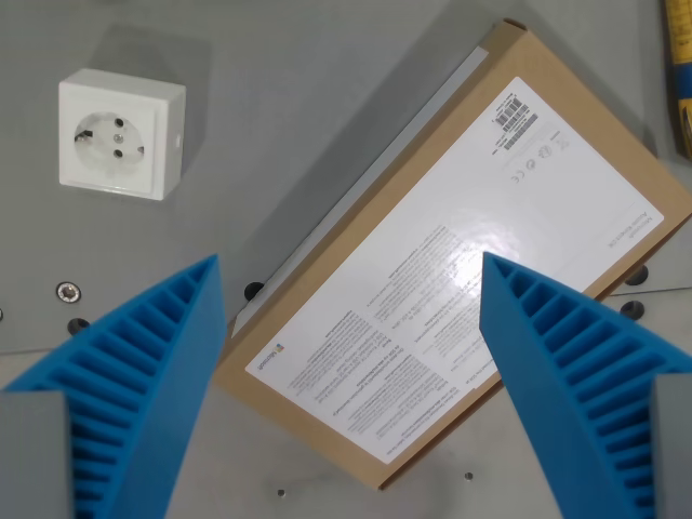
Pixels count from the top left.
So how far is the grey table at (292, 88) from the flat brown cardboard box at (453, 260) (centimeters)? A rough figure will do. Format: JSON -> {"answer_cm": 15}
Work out how far the white socket at (120, 132) is from the camera's viewpoint. Use centimeters. A rough figure will do. Format: JSON -> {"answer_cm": 40}
Looking at this photo, is the grey table at (292, 88) or pixel (228, 458) farther from where the picture was taken? Format: JSON -> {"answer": "pixel (228, 458)"}
What's the 3D distance the white socket at (120, 132) to pixel (633, 32) (centimeters)? A rough figure will do. Format: JSON -> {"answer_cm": 32}
